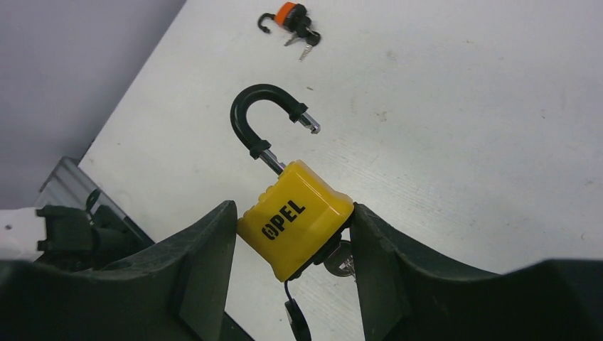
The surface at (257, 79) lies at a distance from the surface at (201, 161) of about 17.1 cm.
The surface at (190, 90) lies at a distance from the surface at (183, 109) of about 3.9 cm.
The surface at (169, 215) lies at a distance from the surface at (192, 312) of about 47.6 cm.
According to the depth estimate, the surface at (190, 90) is 58.5 cm from the camera.
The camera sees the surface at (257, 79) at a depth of 53.2 cm.
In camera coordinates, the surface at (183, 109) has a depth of 57.8 cm.
